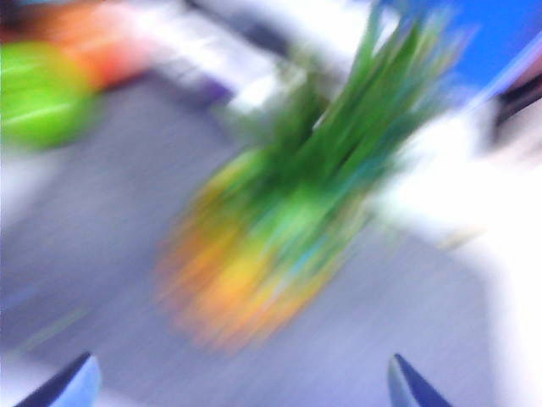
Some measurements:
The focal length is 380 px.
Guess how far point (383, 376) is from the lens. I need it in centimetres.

About 28.9 cm.

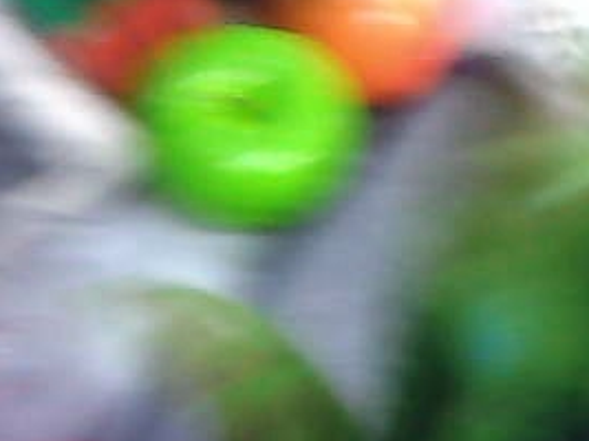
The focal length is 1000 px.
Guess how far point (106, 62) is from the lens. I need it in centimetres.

About 39.9 cm.

